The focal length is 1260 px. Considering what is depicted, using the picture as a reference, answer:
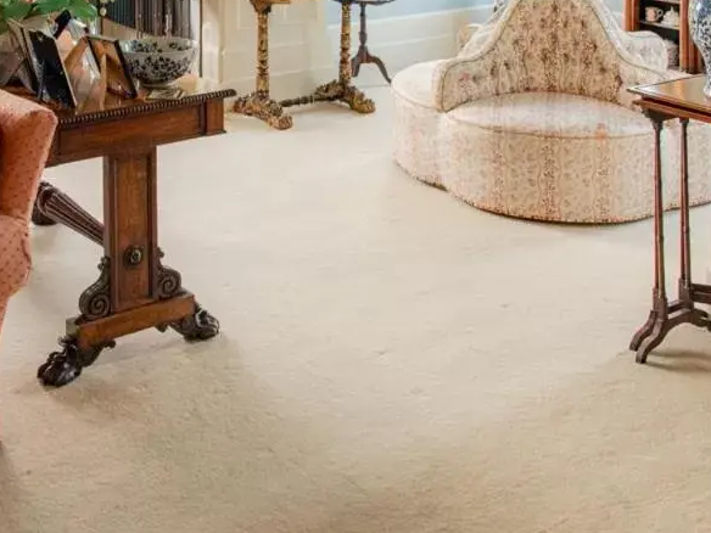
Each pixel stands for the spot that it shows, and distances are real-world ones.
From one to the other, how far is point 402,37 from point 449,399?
5.23 meters

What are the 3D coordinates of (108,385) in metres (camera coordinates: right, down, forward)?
(-0.70, 0.34, 3.54)

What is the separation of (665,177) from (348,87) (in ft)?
8.26

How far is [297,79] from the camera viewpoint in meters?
7.49

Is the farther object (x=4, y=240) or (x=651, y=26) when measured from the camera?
(x=651, y=26)

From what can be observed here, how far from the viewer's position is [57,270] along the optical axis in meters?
4.50

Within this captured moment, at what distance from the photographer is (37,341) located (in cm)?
385

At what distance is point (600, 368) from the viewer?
12.2 feet

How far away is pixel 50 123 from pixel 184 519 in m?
0.97

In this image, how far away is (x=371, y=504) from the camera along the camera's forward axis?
2929mm

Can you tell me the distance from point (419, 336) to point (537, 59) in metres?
2.14

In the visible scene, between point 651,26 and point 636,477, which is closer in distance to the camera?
point 636,477

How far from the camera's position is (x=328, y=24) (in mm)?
7820

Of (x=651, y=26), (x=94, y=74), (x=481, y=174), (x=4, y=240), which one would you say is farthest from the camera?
(x=651, y=26)

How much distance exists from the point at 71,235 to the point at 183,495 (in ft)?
7.21

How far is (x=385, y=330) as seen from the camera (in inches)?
157

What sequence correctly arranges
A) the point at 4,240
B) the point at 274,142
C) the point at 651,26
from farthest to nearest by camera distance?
the point at 651,26 → the point at 274,142 → the point at 4,240

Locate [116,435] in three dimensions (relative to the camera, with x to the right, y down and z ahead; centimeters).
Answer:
(-62, 44, 324)

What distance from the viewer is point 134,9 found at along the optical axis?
747 cm

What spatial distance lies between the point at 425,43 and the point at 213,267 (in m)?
4.33

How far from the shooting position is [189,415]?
11.0 feet

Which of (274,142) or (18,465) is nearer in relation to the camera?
(18,465)

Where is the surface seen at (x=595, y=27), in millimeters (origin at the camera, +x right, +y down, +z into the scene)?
(1041, -1039, 5469)
